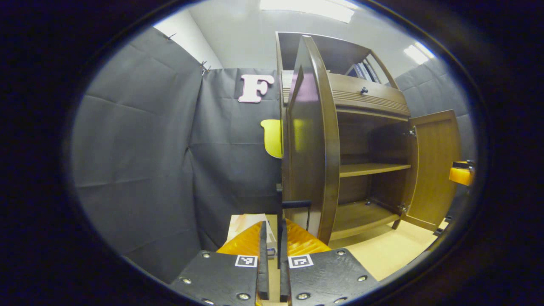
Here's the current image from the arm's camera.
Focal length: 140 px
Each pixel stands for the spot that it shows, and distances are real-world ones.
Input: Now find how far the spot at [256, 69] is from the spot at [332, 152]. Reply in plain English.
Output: It's about 49.2 in.
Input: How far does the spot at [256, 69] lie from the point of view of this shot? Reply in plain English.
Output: Somewhere near 39.4 in.
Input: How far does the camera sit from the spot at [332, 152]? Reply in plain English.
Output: It's about 5.1 in away.
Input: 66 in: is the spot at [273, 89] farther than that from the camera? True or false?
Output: false
